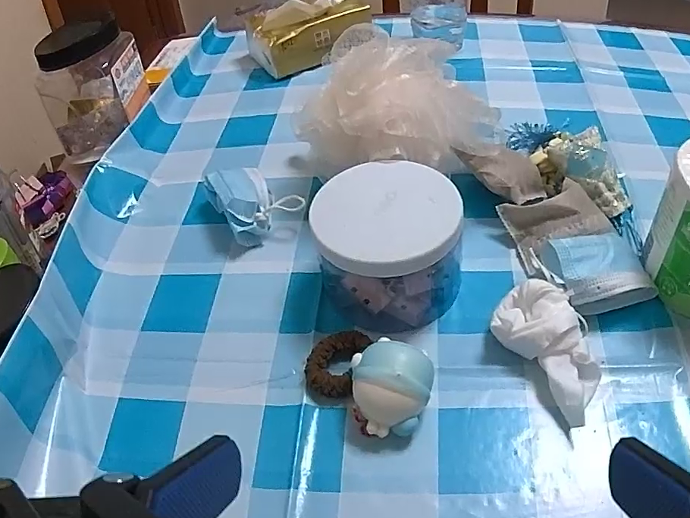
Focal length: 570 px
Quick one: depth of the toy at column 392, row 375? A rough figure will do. 32 centimeters or so.
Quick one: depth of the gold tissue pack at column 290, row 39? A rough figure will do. 59 centimeters or so.
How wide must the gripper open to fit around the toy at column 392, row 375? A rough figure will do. Probably around 4 centimeters.
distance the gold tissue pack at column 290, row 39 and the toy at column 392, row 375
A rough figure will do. roughly 46 centimeters
